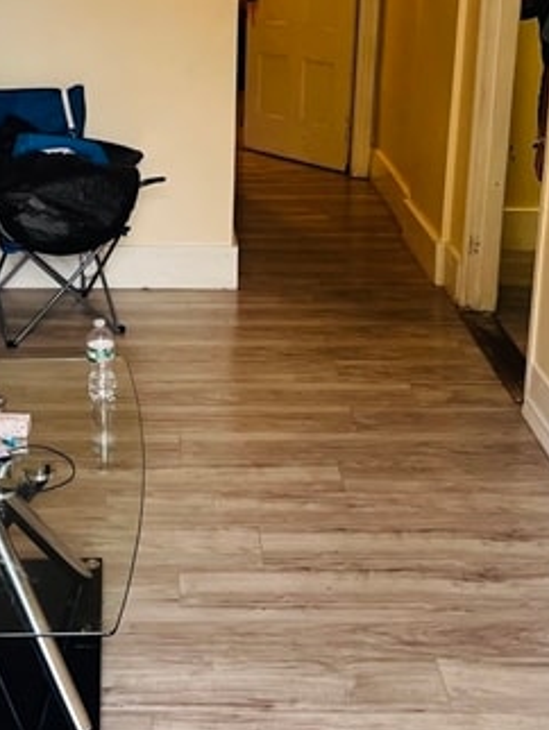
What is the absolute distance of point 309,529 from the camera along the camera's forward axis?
3039mm

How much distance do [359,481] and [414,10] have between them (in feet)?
8.83

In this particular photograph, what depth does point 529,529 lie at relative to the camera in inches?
123

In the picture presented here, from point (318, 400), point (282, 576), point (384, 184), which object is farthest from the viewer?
point (384, 184)

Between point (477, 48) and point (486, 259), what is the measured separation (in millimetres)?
734

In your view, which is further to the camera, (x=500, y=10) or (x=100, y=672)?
(x=500, y=10)

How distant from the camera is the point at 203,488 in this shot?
3.20 meters

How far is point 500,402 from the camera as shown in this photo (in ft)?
12.5

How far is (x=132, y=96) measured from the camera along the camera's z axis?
14.7ft

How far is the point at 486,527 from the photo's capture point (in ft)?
10.2

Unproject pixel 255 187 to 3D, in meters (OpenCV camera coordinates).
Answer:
(-0.09, -0.88, 6.21)

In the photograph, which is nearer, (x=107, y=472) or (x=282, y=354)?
(x=107, y=472)

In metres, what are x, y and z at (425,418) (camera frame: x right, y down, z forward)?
(0.42, 0.14, 3.67)

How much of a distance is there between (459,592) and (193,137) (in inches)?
89.6

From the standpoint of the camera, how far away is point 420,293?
4.71 metres

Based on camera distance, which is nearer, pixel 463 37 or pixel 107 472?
pixel 107 472

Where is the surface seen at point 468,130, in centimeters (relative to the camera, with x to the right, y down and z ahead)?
(68, -82, 446)

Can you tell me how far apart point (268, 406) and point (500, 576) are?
101 centimetres

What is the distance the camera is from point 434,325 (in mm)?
4396

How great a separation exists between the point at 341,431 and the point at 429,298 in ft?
4.10

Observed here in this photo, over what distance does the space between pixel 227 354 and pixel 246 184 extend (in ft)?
7.73

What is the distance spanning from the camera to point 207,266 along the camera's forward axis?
4.70m

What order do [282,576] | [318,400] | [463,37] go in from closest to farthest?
1. [282,576]
2. [318,400]
3. [463,37]
